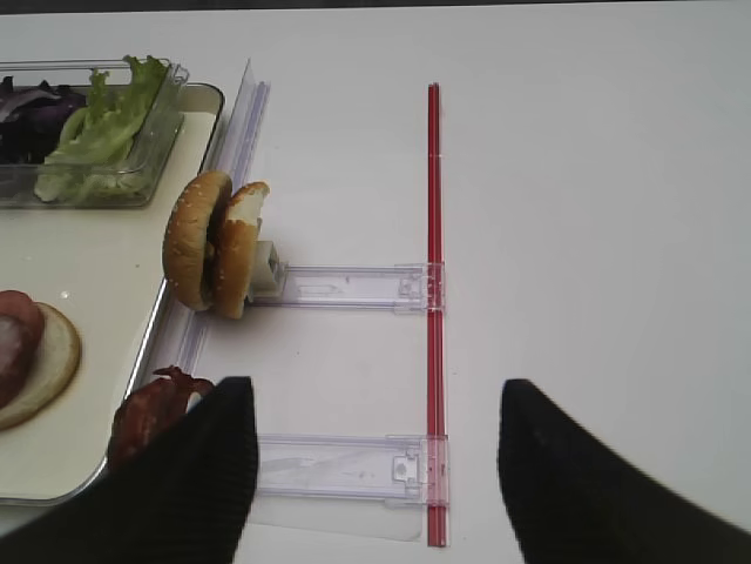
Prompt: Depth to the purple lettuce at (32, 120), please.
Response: about 470 mm

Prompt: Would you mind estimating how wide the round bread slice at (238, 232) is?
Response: about 23 mm

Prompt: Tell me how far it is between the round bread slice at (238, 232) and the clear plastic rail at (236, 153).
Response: about 175 mm

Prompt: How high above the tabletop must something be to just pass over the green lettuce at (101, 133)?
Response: about 56 mm

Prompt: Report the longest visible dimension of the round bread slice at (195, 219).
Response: about 83 mm

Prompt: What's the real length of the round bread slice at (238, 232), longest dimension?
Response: about 86 mm

